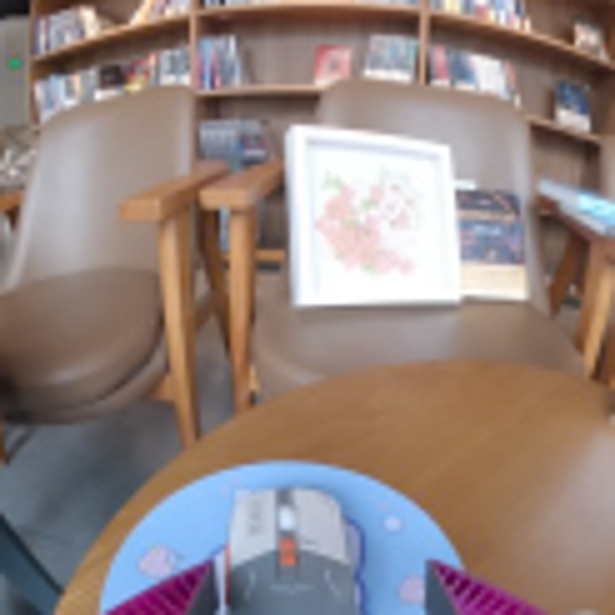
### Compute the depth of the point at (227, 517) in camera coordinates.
~23.4 cm

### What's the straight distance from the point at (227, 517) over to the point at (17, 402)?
~47.1 cm

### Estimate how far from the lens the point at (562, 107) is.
~148.9 cm

